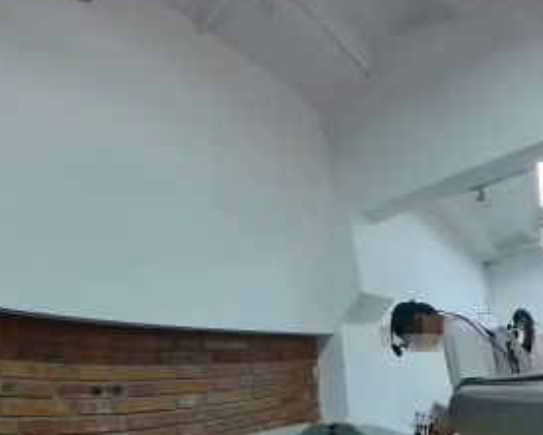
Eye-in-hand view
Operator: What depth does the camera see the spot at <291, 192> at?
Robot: about 5.7 ft
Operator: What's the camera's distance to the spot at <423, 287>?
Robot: about 8.7 ft
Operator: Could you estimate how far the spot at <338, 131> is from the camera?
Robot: about 7.0 ft
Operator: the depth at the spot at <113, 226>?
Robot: about 3.3 ft
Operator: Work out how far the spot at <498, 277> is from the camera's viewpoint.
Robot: about 16.1 ft
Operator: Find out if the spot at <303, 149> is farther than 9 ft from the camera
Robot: no
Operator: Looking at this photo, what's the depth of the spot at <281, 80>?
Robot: about 6.9 ft
